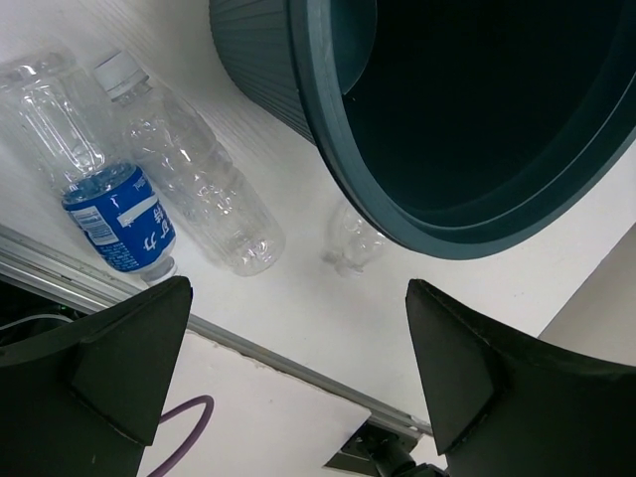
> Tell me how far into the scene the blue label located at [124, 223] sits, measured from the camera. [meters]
0.294m.
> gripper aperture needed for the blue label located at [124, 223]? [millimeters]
59mm.
